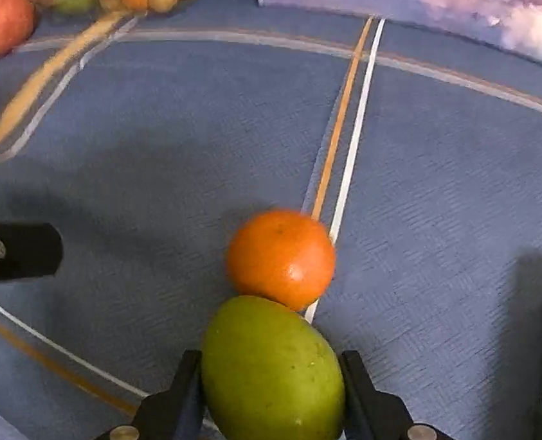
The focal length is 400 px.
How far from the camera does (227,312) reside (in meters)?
0.115

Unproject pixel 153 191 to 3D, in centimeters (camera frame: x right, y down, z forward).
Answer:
(-5.6, -1.4, 18.3)

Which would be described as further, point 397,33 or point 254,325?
point 397,33

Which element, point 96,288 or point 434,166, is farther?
point 434,166

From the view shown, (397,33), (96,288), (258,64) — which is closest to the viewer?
(96,288)

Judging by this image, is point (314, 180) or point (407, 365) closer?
point (407, 365)

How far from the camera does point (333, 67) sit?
228 millimetres

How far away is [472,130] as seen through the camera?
19.5cm

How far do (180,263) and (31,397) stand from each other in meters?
0.089

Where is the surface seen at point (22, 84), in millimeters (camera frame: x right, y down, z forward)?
(-199, -115, 260)

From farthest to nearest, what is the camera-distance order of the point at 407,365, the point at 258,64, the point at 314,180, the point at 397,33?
the point at 397,33 > the point at 258,64 > the point at 314,180 > the point at 407,365

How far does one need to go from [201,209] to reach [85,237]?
0.190 ft

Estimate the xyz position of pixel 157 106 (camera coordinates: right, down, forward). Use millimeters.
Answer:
(-66, -68, 219)

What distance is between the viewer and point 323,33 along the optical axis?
0.256 m

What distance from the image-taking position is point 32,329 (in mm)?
147

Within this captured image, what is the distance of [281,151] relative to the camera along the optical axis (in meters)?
0.191

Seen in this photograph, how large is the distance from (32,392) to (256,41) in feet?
0.804

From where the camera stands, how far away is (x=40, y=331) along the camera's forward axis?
0.480 ft

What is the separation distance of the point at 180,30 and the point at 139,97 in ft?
0.283

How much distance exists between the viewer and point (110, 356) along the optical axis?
14.0cm

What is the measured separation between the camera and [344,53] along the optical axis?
0.238 m

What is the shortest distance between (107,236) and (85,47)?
20.0cm

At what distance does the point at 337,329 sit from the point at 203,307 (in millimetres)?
52
